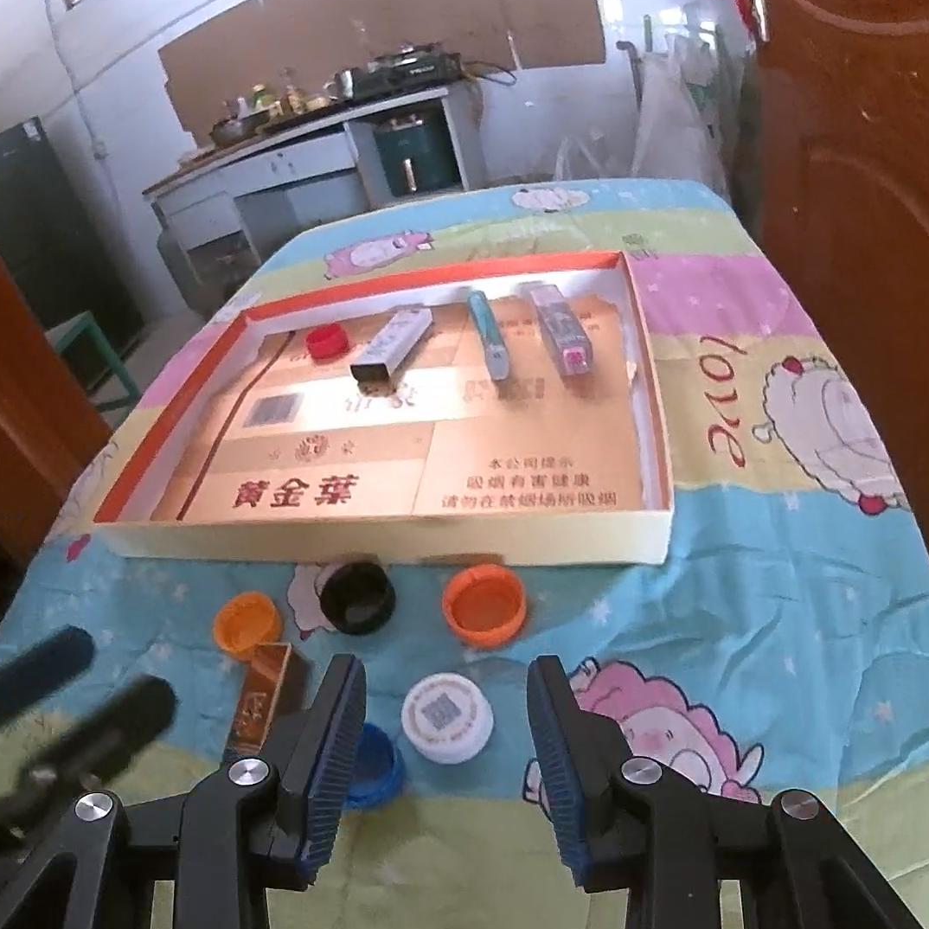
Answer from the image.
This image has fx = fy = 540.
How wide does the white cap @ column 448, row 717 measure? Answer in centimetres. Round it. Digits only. 3
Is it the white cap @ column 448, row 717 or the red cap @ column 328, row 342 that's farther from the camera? red cap
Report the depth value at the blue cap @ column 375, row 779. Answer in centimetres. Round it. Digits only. 16
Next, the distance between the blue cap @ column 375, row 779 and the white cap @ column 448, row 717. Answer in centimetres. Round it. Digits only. 3
